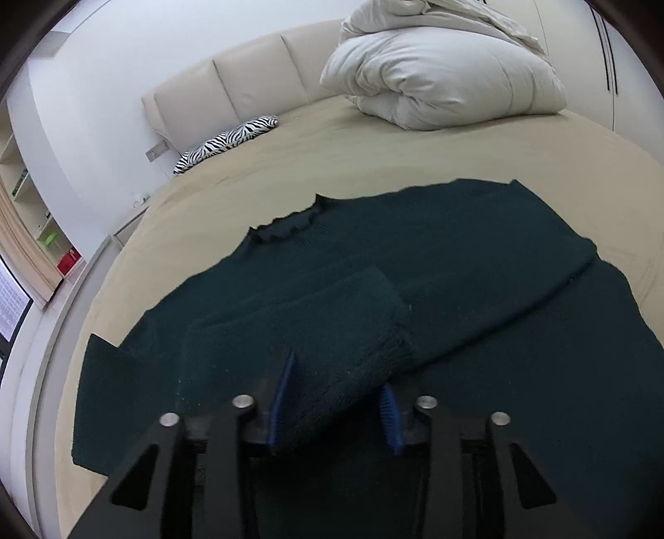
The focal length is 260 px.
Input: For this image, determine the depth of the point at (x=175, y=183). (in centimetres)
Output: around 89.8 cm
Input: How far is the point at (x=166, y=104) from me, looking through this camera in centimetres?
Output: around 101.4 cm
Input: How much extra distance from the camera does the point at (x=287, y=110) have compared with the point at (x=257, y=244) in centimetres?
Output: around 99.3 cm
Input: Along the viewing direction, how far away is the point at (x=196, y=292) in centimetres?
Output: around 24.9 cm
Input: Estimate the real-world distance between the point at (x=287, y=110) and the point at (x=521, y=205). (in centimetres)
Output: around 153.4 cm
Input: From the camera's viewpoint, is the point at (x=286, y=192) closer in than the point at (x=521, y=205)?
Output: no
